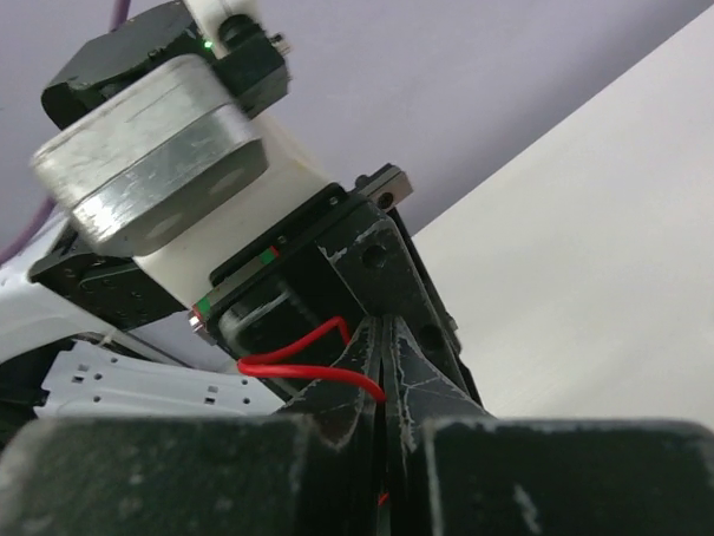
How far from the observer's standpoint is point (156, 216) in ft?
0.38

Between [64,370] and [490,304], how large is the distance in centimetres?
41.1

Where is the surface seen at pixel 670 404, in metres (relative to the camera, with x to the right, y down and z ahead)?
(0.253, 0.110, 0.394)

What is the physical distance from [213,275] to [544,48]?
632mm

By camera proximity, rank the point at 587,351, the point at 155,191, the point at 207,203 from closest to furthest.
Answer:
1. the point at 155,191
2. the point at 207,203
3. the point at 587,351

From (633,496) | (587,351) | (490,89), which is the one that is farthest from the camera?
(490,89)

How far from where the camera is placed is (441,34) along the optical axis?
0.60 meters

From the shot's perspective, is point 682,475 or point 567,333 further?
point 567,333

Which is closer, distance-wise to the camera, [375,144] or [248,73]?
[248,73]

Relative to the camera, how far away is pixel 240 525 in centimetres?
3.0

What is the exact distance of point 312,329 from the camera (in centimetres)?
15.0

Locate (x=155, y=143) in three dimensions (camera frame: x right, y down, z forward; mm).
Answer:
(-42, -26, 108)

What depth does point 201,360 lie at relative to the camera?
0.80 m

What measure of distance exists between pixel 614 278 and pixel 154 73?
480 mm

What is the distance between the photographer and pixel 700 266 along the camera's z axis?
1.440 feet

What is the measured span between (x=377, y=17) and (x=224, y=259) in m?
0.51

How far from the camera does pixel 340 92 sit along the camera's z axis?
2.017 feet

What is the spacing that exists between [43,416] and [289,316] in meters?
0.35

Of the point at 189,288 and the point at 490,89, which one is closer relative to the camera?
the point at 189,288

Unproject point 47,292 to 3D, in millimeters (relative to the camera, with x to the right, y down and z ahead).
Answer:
(-160, 13, 273)

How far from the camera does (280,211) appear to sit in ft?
0.50

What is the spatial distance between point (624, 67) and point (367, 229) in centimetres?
69.9

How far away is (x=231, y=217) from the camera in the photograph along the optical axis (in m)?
0.15
